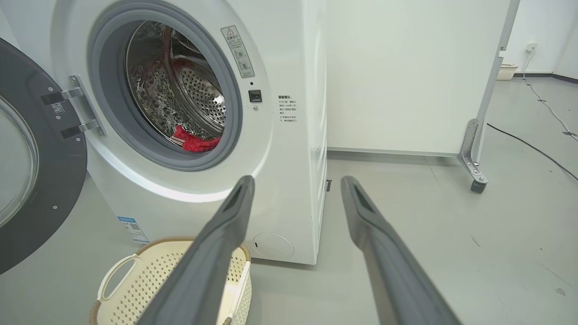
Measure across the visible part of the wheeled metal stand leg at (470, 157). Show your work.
Physical size ≈ 24.2 cm
Opposite edges: (466, 128), (476, 192)
Size in pixels = sqrt((476 - 466)^2 + (192 - 128)^2) = 65 px
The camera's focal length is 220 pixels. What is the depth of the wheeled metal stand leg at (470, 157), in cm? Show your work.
Distance = focal length * physical size / size in pixels = 220 * 24.2 / 65 = 81.9 cm
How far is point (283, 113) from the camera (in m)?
0.36
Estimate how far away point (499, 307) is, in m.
0.46
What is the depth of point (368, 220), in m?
0.08
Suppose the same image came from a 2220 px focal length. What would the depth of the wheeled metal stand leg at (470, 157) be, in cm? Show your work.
Distance = focal length * physical size / size in pixels = 2220 * 24.2 / 65 = 826.5 cm
